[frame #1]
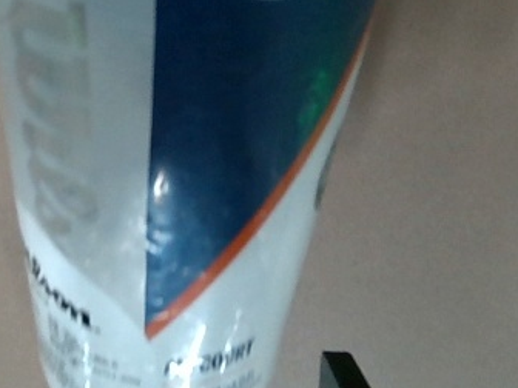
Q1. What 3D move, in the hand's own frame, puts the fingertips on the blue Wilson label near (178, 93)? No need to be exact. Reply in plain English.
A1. It's 10 mm to the right, 79 mm up and 67 mm back.

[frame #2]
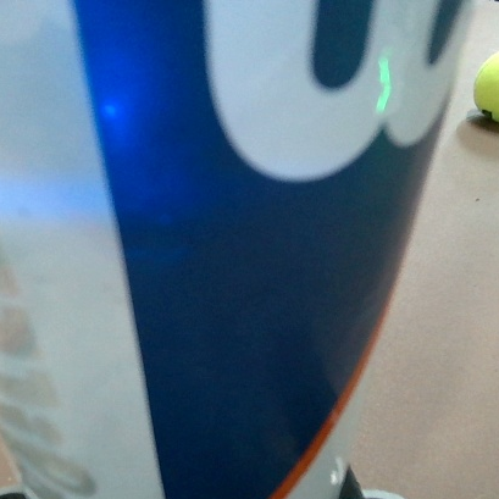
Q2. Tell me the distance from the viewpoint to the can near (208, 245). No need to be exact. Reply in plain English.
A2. 49 mm.

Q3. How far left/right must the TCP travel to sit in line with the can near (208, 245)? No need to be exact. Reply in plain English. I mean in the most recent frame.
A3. Maybe 8 mm to the right.

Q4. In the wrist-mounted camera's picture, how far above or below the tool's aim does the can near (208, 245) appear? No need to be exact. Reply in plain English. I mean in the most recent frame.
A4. Around 77 mm up, I think.

